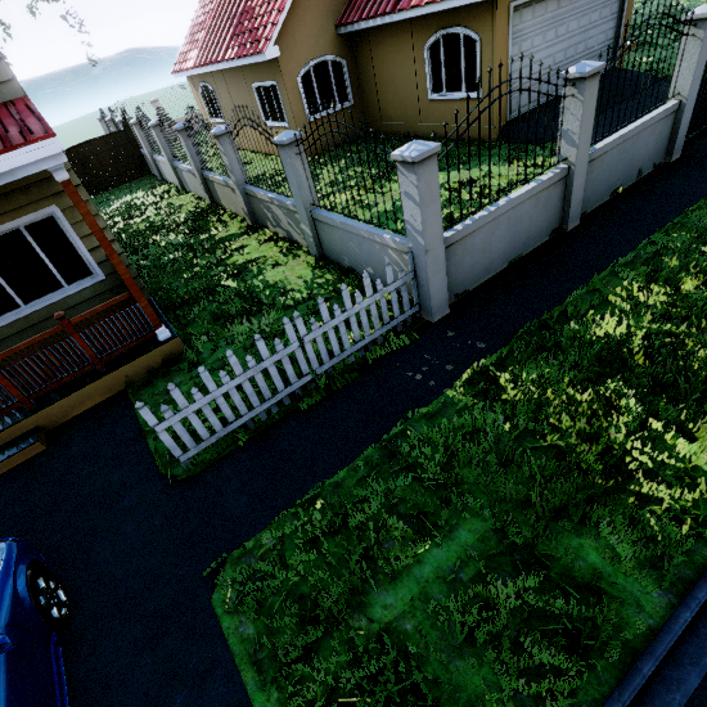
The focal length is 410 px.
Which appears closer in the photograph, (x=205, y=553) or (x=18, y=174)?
(x=205, y=553)

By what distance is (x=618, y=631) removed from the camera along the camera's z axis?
319cm

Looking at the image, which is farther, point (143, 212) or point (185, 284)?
point (143, 212)

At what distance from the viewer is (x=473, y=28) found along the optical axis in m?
10.5

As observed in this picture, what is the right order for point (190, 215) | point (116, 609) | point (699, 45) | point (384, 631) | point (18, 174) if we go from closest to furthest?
point (384, 631) → point (116, 609) → point (18, 174) → point (699, 45) → point (190, 215)

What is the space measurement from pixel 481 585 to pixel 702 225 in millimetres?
6867

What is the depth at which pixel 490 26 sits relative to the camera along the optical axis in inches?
401

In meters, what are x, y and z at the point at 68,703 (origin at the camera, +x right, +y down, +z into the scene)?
(-2.32, 2.85, 3.26)

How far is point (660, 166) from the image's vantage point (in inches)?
341

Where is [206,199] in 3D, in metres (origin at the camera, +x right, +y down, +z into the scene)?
(-4.97, -5.16, 13.71)

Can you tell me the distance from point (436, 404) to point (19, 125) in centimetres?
625

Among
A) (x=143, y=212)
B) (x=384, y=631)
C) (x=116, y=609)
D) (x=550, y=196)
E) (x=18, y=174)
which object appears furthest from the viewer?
(x=143, y=212)

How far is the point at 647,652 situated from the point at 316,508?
290cm

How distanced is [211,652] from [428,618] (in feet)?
6.26

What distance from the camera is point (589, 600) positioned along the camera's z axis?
336 cm

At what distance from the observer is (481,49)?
10.7 m

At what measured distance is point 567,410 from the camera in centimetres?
454

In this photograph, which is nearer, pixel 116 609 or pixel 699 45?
pixel 116 609

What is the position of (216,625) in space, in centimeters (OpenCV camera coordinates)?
(-125, 247, 369)

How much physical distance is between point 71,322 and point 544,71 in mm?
13414

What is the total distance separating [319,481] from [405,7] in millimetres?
12712

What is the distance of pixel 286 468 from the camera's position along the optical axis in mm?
4833

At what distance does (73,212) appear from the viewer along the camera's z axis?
6.82 metres
